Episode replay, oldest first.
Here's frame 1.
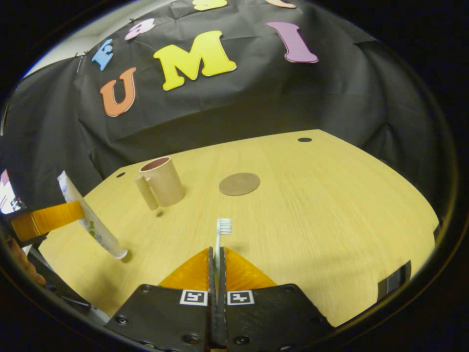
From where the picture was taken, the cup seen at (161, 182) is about 292 mm away.
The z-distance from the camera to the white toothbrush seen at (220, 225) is 158 mm.
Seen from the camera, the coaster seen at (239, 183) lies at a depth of 355 mm.
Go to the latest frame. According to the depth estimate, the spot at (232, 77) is 544 mm from the camera.
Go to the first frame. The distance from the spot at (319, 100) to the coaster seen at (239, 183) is 557 mm.
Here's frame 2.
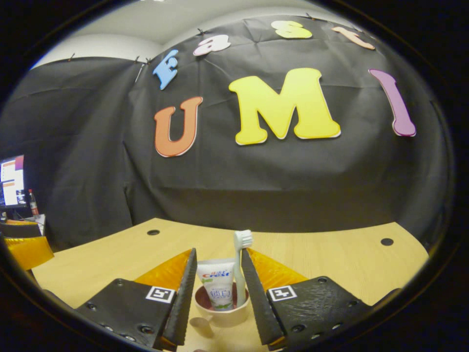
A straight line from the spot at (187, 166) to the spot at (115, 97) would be 867 mm long.
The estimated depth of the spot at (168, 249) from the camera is 431 mm.
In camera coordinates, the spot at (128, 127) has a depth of 784 mm.
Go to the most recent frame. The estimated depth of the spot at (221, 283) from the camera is 145 mm.
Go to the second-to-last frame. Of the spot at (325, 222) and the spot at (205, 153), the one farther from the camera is the spot at (205, 153).
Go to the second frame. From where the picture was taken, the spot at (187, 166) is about 647 mm away.
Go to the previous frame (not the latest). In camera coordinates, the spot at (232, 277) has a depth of 88 mm.
